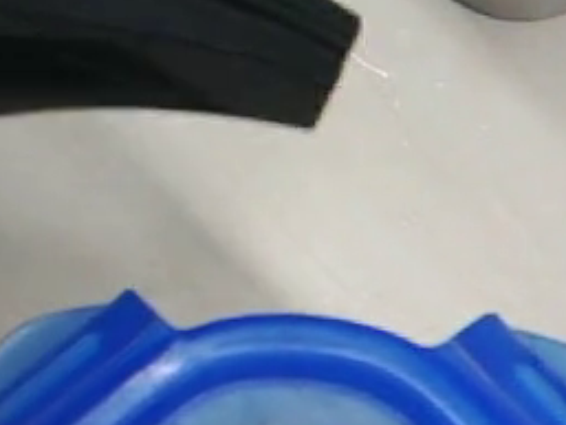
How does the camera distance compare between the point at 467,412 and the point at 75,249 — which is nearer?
the point at 467,412

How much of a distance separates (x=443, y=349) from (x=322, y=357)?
15 mm

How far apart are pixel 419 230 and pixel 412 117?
0.115ft

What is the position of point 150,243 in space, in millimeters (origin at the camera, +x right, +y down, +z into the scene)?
(-38, 9, 313)

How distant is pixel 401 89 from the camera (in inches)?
12.94

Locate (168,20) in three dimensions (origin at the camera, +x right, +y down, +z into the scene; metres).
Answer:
(-0.015, -0.026, 0.147)

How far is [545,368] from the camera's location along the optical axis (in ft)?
0.443

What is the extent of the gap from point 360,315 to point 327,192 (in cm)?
3.8

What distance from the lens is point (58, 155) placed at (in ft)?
1.063

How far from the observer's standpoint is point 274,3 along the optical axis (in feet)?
0.484

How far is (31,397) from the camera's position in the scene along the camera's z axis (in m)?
0.132

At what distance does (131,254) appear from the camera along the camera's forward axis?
312 millimetres

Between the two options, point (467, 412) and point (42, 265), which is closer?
point (467, 412)

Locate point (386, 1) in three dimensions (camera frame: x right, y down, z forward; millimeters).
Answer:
(31, -64, 339)

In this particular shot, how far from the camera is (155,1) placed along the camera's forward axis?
5.80 inches

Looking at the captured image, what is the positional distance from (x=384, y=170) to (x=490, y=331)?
0.186 meters

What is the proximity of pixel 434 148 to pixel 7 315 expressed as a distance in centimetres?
13.3

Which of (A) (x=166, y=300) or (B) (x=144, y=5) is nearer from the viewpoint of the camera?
(B) (x=144, y=5)

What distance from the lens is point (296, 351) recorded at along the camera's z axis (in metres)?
0.130

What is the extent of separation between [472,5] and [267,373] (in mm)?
229

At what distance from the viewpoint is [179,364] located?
0.129 meters
